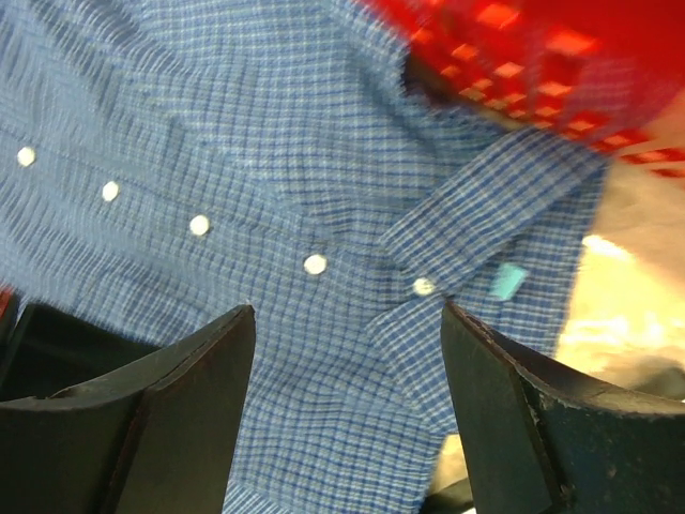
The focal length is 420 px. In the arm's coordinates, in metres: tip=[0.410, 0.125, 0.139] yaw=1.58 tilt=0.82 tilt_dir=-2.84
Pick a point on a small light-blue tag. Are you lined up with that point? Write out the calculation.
Small light-blue tag: at (510, 277)
Spot straight below the gripper: (404, 274)
Gap right in the image ≈ 0.061 m
Gap up in the image ≈ 0.001 m
Image right, in the arm's axes = (cos(yaw), sin(yaw)) = (cos(1.58), sin(1.58)) = (-0.009, 1.000)
Image up, in the arm's axes = (-sin(yaw), cos(yaw)) = (-1.000, -0.009)
Move = gap right × image right + gap up × image up = 0.061 × (-0.009, 1.000) + 0.001 × (-1.000, -0.009) = (-0.002, 0.061) m
Target = tip + move = (0.410, 0.125) + (-0.002, 0.061) = (0.408, 0.186) m
Distance to move = √((-0.002)² + 0.061²) = 0.061 m
Lined up (within 0.02 m)? 0.061 ≥ 0.02, so no
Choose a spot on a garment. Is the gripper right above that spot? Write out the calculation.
Garment: at (260, 117)
Spot straight below the gripper: (404, 274)
Gap right in the image ≈ -0.090 m
Gap up in the image ≈ 0.098 m
Image right, in the arm's axes = (cos(yaw), sin(yaw)) = (cos(1.58), sin(1.58)) = (-0.009, 1.000)
Image up, in the arm's axes = (-sin(yaw), cos(yaw)) = (-1.000, -0.009)
Move = gap right × image right + gap up × image up = -0.090 × (-0.009, 1.000) + 0.098 × (-1.000, -0.009) = (-0.097, -0.091) m
Target = tip + move = (0.410, 0.125) + (-0.097, -0.091) = (0.313, 0.034) m
Distance to move = √((-0.097)² + (-0.091)²) = 0.133 m
Lined up (within 0.02 m)? 0.133 ≥ 0.02, so no
